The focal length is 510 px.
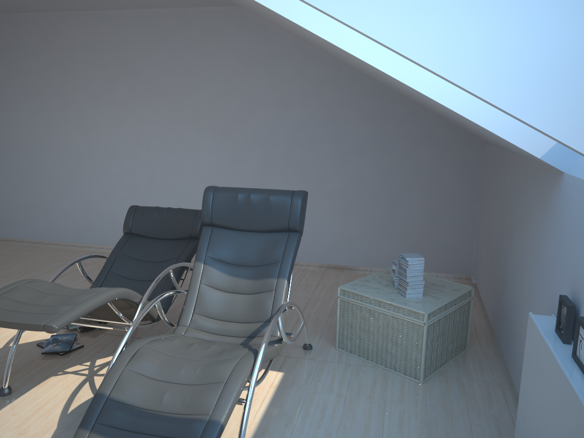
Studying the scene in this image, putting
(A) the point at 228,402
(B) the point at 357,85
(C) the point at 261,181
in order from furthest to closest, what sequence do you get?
(C) the point at 261,181
(B) the point at 357,85
(A) the point at 228,402

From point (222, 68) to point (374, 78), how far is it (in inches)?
80.1

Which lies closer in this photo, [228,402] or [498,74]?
[498,74]

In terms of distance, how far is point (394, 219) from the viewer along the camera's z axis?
570 centimetres

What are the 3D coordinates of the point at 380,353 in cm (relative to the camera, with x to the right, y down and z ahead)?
(64, 96, 363)

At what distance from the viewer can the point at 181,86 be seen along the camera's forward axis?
19.6 feet

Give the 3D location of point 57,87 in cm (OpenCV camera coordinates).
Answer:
(-293, -165, 634)

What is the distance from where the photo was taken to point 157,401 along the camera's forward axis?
2.37 m

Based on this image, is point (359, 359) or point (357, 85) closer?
point (359, 359)

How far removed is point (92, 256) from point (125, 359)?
1.65 metres

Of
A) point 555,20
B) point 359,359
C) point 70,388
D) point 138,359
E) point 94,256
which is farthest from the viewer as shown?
point 94,256

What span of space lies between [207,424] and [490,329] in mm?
2938

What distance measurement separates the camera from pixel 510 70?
1.28 m

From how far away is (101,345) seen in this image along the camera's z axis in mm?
3891

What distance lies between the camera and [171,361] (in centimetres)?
260

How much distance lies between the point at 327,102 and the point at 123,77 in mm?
2511

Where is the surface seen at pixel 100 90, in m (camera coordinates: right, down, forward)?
(-2.36, -1.58, 6.21)

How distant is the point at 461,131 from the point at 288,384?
3.37m

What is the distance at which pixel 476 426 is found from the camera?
9.70 feet

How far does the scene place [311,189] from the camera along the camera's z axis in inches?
230

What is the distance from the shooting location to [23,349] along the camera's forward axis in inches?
150

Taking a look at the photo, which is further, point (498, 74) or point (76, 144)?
point (76, 144)

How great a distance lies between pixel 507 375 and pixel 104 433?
2.69m
